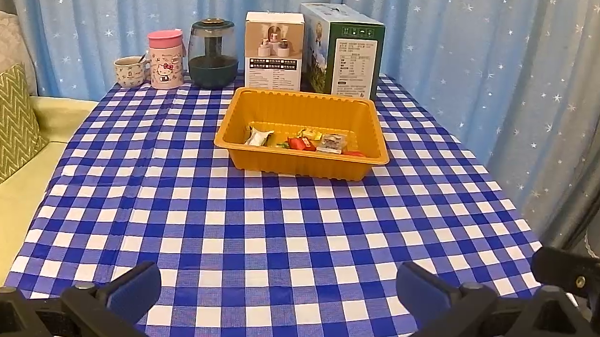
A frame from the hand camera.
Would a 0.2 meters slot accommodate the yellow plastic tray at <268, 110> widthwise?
No.
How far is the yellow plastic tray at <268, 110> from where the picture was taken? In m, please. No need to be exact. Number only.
0.71
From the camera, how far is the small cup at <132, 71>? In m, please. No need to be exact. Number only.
0.84
